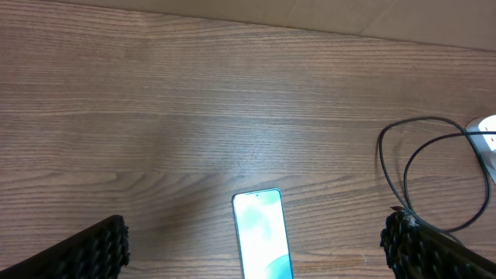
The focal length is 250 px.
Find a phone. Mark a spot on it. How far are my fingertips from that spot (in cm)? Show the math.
Where the fingertips would meet: pixel (246, 229), depth ~ 9.5 cm
Phone: pixel (259, 215), depth ~ 38.4 cm
Ahead = object depth - fingertip depth = 38.4 - 9.5 = 28.9 cm
Right of the fingertips ~ 1.7 cm
Down from the fingertips ~ 8.2 cm
Straight-line distance = sqrt(ahead**2 + right**2 + down**2) = sqrt(28.9**2 + 1.7**2 + 8.2**2) = 30.1 cm
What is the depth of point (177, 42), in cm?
40.4
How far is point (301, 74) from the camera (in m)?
0.44
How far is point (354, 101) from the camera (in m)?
0.45
